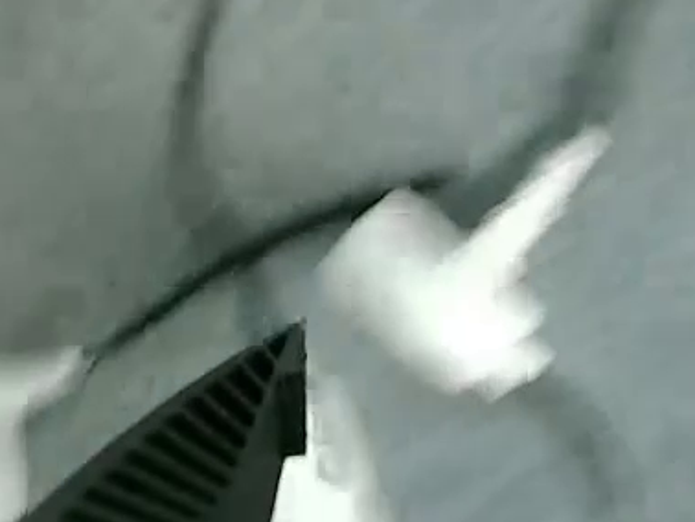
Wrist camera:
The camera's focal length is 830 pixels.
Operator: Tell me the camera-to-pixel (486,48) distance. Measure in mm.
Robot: 214 millimeters
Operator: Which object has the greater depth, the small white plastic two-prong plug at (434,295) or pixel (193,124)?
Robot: pixel (193,124)
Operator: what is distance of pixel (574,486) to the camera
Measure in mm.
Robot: 213 millimeters
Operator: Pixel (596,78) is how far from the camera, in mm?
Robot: 205 millimeters
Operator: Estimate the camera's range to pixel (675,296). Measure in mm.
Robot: 201 millimeters
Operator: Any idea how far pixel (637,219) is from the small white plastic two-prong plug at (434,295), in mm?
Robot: 54 millimeters
